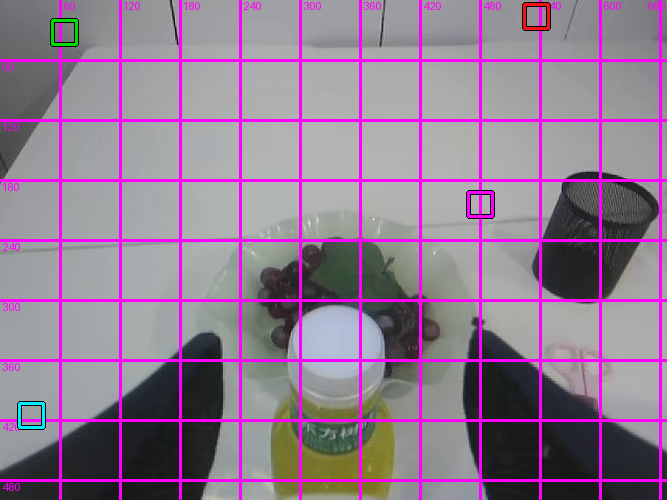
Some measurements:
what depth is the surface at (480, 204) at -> 629 mm.
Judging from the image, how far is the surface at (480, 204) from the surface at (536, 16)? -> 624 mm.
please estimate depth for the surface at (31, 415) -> 400 mm.
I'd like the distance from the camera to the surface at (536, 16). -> 1045 mm.
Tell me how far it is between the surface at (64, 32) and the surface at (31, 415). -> 792 mm.
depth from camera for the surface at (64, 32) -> 949 mm.
